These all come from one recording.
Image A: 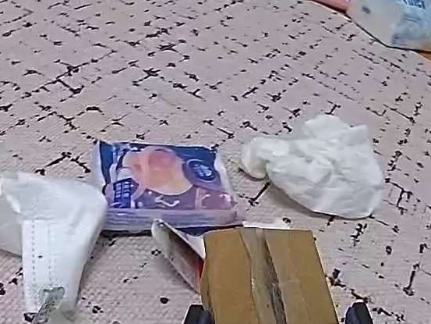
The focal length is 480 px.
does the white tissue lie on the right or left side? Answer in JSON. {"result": "right"}
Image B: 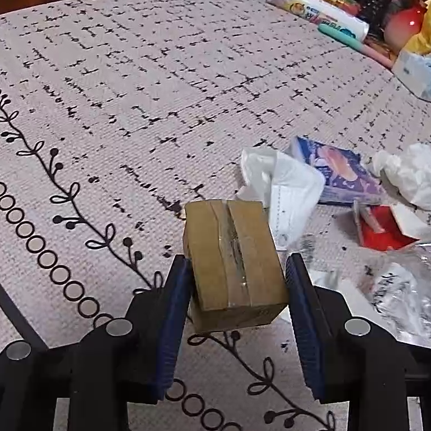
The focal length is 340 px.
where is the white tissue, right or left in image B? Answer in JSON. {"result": "right"}
